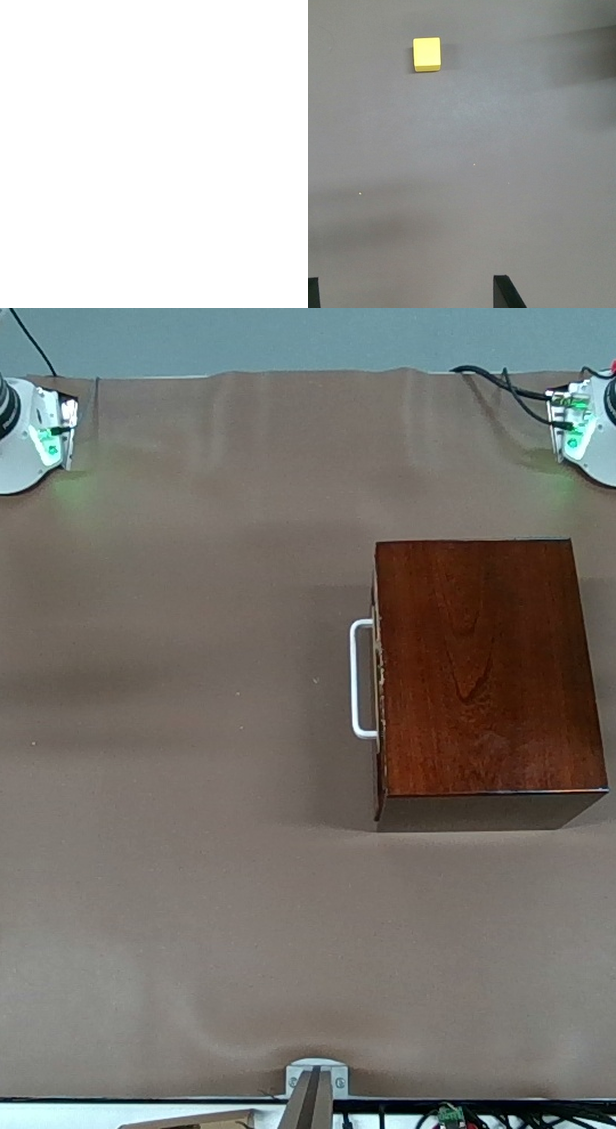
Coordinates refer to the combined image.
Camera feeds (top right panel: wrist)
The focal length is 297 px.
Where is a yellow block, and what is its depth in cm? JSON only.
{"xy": [427, 54], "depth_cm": 54.3}
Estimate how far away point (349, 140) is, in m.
0.61
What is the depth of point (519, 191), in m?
0.62
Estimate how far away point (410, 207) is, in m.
0.62
